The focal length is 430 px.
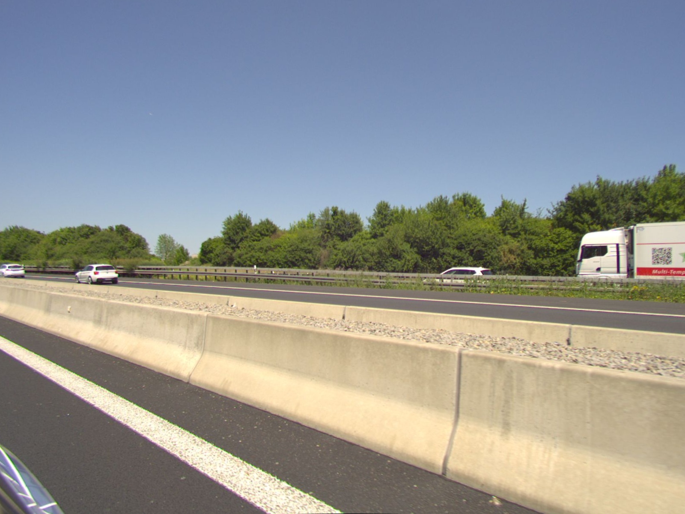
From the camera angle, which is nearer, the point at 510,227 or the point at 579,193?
the point at 579,193

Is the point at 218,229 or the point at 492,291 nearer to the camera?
the point at 492,291

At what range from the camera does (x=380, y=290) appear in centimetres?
2181

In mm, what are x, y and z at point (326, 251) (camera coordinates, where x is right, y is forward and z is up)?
(-2334, 64216, 847)

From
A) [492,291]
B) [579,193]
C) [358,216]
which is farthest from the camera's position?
[358,216]

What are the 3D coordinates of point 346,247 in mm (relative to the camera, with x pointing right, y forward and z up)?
(585, 60630, 1363)

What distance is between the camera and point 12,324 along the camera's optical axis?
10798 mm

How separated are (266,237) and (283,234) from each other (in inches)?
139

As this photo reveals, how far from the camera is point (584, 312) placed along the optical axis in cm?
1200

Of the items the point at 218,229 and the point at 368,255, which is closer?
the point at 368,255

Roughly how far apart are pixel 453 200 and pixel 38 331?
6099 centimetres

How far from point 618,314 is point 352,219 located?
2116 inches

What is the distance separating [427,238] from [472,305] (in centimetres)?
3971

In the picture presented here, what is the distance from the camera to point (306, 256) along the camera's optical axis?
212 feet

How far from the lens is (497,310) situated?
1298 centimetres

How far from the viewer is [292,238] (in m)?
68.9

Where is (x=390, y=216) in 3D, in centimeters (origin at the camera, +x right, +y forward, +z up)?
(702, 6194, 568)

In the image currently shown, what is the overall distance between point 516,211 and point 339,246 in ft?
81.4

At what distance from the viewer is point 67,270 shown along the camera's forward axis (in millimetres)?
56173

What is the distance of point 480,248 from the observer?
49.8 metres

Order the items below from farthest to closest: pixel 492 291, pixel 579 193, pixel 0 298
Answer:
pixel 579 193, pixel 492 291, pixel 0 298

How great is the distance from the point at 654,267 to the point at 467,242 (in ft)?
96.6

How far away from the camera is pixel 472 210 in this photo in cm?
6499
